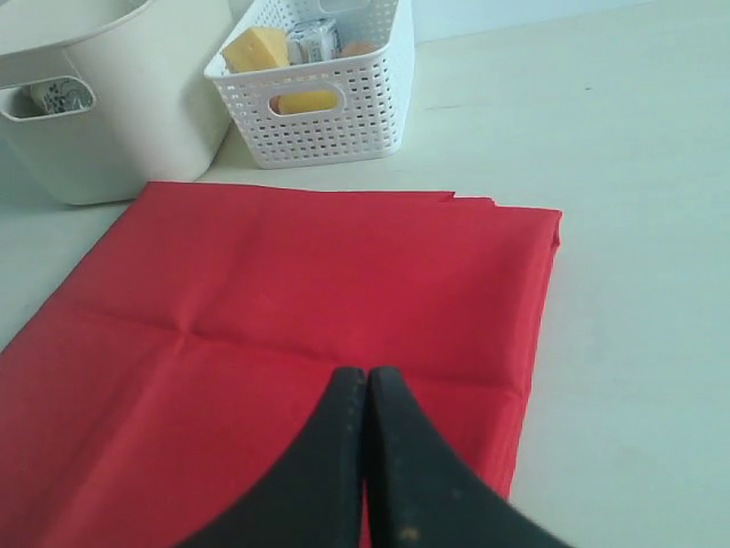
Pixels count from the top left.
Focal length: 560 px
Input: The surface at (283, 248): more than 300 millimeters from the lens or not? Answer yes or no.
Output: yes
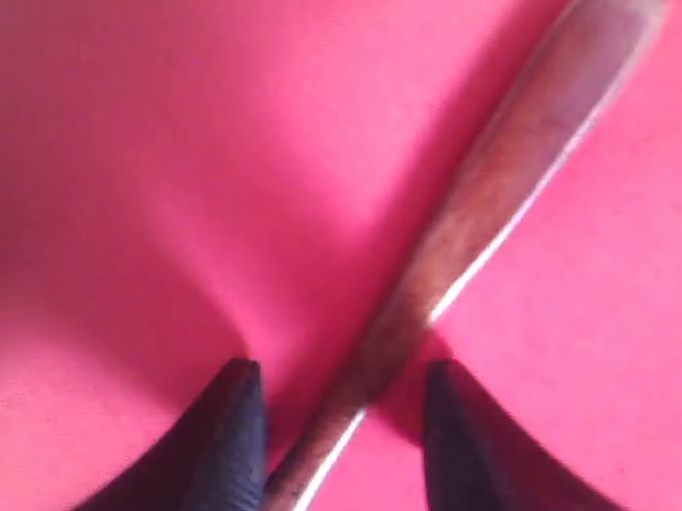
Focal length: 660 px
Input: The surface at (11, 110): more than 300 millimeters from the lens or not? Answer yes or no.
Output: no
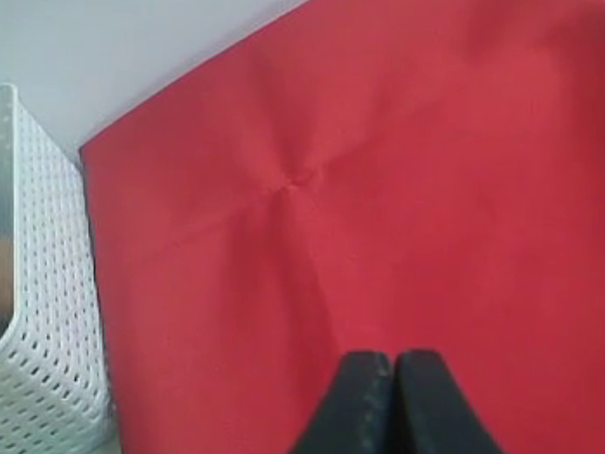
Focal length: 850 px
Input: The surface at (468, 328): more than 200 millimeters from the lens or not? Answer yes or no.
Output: yes
